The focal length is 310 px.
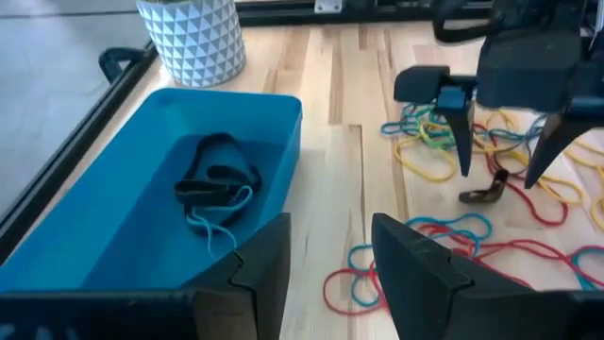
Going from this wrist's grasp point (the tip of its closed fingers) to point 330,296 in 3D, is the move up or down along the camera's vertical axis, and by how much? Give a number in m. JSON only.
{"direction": "down", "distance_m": 0.087}

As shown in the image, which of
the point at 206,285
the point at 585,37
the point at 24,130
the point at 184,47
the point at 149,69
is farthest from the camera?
the point at 24,130

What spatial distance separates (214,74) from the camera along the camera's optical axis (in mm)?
459

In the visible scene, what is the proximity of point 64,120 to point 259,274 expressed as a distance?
7.796ft

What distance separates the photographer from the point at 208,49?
43.0 centimetres

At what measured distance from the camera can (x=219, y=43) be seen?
43.3 centimetres

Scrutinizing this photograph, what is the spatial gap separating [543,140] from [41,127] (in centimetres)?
242.7

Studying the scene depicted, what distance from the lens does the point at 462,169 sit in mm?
292

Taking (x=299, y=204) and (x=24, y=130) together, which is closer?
(x=299, y=204)

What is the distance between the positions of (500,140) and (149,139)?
414 millimetres

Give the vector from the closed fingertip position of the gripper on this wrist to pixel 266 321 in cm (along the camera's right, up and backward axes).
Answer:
(-1.9, -1.5, 4.1)

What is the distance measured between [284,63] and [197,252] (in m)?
0.333

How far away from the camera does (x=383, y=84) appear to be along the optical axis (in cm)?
44.2

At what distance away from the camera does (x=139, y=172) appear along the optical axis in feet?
1.140

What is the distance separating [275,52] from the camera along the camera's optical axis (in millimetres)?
524

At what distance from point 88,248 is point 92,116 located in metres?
0.221

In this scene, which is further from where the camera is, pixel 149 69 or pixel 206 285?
pixel 149 69

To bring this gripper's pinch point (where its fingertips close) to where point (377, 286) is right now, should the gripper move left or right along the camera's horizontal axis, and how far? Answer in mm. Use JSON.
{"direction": "right", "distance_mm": 51}

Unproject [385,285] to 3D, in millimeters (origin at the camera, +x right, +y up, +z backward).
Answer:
(24, -34, -92)

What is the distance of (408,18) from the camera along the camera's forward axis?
1.811 feet

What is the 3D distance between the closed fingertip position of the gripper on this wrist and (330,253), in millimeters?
186

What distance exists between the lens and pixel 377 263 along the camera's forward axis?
0.098 metres

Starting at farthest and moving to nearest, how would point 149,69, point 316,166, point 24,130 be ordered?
point 24,130
point 149,69
point 316,166

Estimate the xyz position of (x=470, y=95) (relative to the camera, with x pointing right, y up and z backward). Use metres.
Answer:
(0.140, 0.065, -0.256)

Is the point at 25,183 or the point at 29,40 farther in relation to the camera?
the point at 29,40

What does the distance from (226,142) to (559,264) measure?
1.195 ft

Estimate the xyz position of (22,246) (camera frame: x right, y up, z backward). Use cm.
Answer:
(-22.4, -5.8, -24.0)
